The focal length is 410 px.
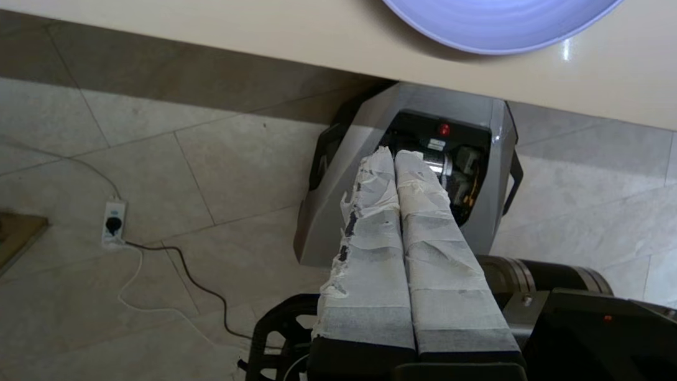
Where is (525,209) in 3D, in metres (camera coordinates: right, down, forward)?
(0.674, 0.067, 1.414)

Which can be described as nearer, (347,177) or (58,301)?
(347,177)

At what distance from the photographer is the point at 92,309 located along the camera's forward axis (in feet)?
4.631

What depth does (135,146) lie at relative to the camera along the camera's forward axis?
1.152m

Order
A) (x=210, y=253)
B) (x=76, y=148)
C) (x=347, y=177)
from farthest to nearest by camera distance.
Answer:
(x=210, y=253)
(x=76, y=148)
(x=347, y=177)

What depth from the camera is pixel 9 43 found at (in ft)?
3.291

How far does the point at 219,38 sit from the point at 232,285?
1303 millimetres

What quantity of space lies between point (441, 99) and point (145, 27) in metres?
0.790

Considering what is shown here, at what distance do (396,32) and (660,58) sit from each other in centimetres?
19.2

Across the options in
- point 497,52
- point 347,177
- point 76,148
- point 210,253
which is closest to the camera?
point 497,52

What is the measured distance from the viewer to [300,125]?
1172mm

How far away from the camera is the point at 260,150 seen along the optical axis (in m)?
1.194

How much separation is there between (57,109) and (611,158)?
171.2 cm

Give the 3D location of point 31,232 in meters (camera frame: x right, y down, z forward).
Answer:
(-0.860, 0.119, 1.174)

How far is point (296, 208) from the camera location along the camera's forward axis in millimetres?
1303

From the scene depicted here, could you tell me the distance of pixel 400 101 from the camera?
92.4cm

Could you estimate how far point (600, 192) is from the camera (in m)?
1.416

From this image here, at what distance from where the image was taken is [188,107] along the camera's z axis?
1.116m

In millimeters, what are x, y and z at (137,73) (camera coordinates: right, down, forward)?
(-514, -302, 1062)

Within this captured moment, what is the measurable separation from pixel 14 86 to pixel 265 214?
0.717m

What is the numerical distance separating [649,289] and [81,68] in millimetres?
2239

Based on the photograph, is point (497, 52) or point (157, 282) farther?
point (157, 282)

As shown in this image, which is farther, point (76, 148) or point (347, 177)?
point (76, 148)
